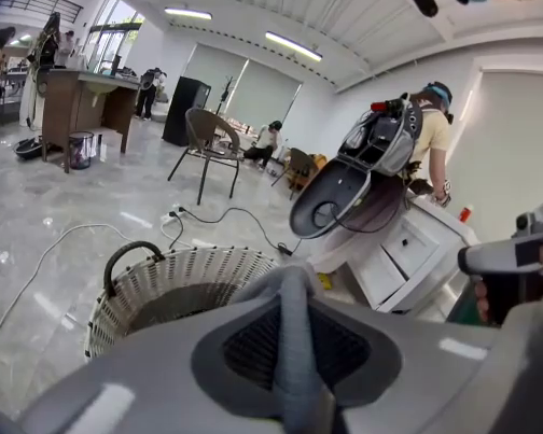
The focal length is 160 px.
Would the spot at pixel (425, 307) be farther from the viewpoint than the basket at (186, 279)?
yes
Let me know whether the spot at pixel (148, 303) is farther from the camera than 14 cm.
yes
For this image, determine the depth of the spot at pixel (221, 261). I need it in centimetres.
39.3
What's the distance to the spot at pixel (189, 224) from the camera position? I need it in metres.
0.984
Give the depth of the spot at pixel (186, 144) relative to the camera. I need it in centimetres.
233.3
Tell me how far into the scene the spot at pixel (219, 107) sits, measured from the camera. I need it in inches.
151.3
